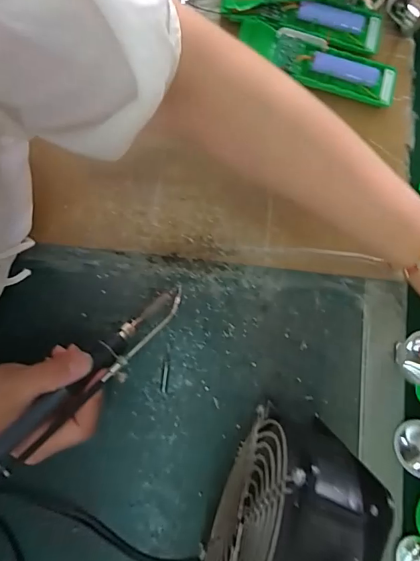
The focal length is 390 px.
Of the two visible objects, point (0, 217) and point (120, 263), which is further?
point (120, 263)

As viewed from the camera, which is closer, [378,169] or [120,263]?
[378,169]

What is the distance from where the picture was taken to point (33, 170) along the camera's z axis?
343 mm

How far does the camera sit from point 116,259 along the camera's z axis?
36.6 centimetres

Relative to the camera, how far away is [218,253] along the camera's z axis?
1.205 ft

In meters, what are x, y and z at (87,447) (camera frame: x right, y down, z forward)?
(-0.103, 0.136, 0.366)

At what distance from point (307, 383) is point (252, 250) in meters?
0.131

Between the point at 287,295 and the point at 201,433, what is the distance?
145 mm

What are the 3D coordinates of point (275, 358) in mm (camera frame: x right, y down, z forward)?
(62, 67, 378)

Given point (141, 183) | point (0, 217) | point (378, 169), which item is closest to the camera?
point (378, 169)

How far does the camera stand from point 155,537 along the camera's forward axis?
37.2 cm

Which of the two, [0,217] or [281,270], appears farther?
[281,270]

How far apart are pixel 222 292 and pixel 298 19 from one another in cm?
27.2

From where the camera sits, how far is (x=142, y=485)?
1.219 ft

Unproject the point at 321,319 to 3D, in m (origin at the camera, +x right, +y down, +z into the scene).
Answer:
(0.107, 0.032, 0.379)

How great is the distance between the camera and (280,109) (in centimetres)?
21.8

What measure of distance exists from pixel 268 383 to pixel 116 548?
0.182m

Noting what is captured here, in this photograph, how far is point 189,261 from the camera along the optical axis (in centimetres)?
36.9

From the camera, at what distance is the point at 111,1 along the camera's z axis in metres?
0.150

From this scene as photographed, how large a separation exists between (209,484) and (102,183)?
28.2cm

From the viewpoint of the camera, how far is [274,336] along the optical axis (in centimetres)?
37.8

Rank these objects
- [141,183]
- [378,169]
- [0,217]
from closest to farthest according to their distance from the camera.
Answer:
1. [378,169]
2. [0,217]
3. [141,183]
